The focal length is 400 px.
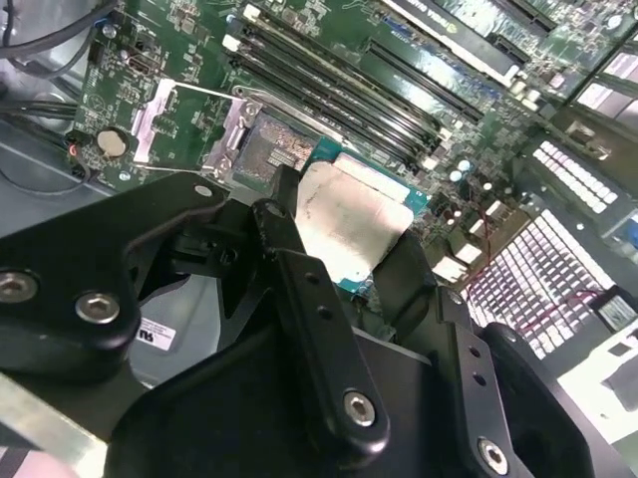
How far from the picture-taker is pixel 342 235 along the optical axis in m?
0.15

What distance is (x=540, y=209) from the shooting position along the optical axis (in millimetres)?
266

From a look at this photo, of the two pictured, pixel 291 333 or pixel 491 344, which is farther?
pixel 491 344

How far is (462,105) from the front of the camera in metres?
0.26

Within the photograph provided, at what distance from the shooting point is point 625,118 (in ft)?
0.89

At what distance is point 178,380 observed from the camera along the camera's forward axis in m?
0.06

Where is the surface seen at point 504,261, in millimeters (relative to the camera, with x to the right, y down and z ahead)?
(131, 18, 274)

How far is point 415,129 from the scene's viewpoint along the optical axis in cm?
27.3

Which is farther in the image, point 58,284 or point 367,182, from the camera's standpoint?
point 367,182

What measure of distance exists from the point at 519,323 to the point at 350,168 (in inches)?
6.49

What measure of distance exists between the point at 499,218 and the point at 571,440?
8.89 inches

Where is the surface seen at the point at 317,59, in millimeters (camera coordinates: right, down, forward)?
(0, -114, 252)

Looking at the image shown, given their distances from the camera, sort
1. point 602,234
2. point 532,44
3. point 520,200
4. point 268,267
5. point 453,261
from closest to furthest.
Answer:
1. point 268,267
2. point 602,234
3. point 532,44
4. point 520,200
5. point 453,261

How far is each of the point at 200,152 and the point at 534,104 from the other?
0.22 metres

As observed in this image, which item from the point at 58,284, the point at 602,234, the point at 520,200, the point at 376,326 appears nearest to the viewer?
the point at 58,284

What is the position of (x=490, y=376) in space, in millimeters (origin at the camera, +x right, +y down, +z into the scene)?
(40, 32, 90)

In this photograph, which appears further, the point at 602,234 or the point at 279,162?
the point at 279,162

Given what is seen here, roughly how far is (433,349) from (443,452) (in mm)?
33

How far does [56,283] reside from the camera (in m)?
0.06

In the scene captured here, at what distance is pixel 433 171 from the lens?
0.29 m

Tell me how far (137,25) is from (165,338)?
0.650 feet

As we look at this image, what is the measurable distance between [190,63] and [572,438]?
0.27m

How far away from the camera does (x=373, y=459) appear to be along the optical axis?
6.1cm
